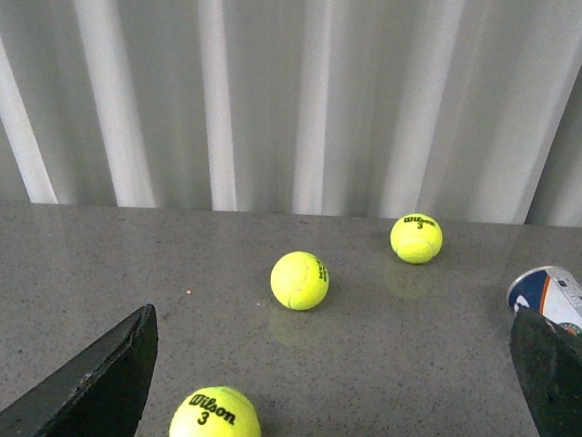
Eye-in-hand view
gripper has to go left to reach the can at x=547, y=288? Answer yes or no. no
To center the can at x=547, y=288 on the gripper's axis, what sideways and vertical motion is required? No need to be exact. Shift 0.24 m to the right and 0.19 m down.
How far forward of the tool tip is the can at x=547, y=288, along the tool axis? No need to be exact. 0.26 m more.
